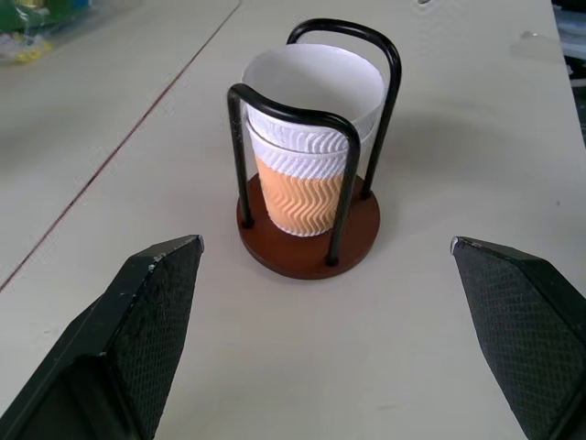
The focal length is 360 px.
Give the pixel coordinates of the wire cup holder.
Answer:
[344, 188]

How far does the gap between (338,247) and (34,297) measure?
190mm

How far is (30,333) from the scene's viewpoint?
0.685 ft

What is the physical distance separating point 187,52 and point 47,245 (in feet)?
0.788

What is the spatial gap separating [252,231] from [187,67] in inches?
8.55

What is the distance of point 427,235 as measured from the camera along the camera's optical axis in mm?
252

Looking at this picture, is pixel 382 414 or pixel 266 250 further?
pixel 266 250

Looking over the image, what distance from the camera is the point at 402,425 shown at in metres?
0.185

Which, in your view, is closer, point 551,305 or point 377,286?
point 551,305

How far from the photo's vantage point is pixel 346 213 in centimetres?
19.4

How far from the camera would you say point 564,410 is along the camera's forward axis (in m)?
0.062

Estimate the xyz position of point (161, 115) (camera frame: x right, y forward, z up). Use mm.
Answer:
(-115, 317, 93)

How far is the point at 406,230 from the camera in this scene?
0.253 meters

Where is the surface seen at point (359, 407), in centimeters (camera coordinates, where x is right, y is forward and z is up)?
(3.5, 19.0, -9.9)

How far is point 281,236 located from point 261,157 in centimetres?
6.5

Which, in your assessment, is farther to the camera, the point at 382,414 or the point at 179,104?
the point at 179,104

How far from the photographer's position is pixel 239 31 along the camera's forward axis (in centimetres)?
40.1

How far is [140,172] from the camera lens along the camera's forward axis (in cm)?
27.9
